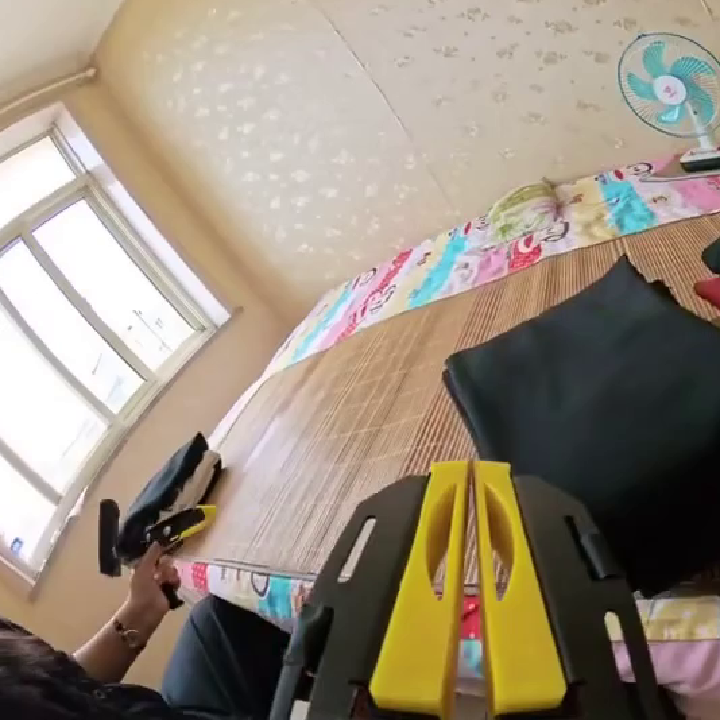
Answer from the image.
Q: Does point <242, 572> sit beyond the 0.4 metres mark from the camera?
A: yes
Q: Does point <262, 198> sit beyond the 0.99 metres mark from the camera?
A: yes
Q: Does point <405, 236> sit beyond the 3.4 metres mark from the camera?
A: no
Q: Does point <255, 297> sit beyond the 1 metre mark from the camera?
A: yes
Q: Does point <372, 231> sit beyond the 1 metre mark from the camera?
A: yes
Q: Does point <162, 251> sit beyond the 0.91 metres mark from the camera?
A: yes
